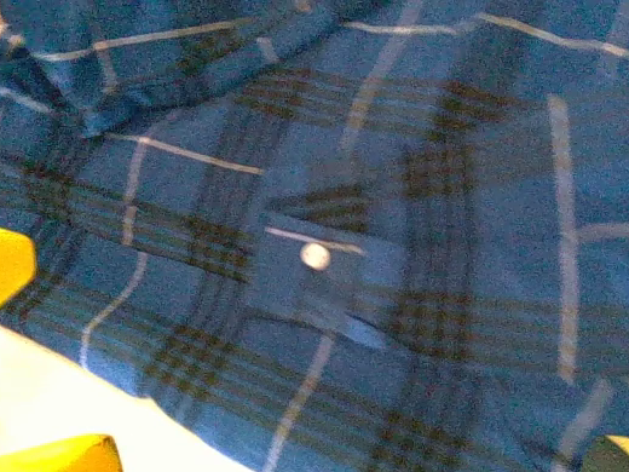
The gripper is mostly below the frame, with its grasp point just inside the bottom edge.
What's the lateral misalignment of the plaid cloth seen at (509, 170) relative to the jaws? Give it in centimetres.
7.9 cm right.
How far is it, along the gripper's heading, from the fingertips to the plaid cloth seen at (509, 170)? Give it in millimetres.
173 mm.
